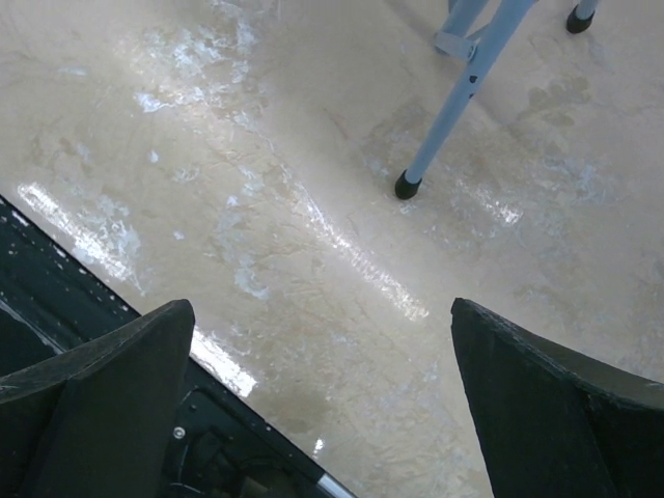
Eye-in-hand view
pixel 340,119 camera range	395 mm
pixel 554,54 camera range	411 mm
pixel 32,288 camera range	367 mm
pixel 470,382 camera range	131 mm
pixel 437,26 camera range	404 mm
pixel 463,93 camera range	271 mm
